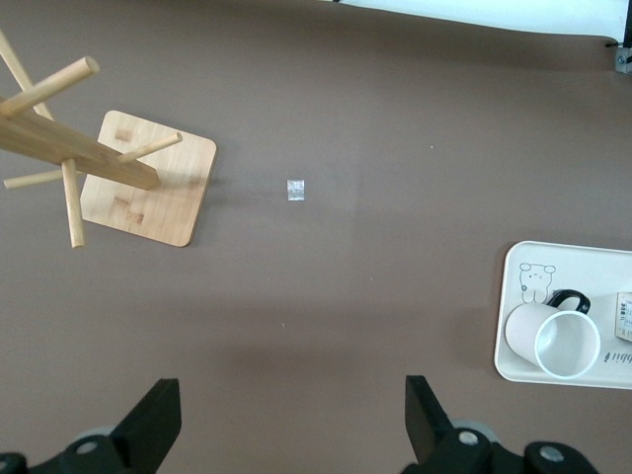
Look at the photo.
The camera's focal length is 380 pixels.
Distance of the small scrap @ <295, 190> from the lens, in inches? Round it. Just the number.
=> 22
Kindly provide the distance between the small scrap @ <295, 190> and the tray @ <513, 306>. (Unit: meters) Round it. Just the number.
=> 0.38
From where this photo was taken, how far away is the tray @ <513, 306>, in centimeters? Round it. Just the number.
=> 59
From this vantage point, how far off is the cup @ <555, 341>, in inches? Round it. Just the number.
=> 23
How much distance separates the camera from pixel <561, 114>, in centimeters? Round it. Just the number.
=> 59
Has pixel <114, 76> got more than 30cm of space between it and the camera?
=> yes
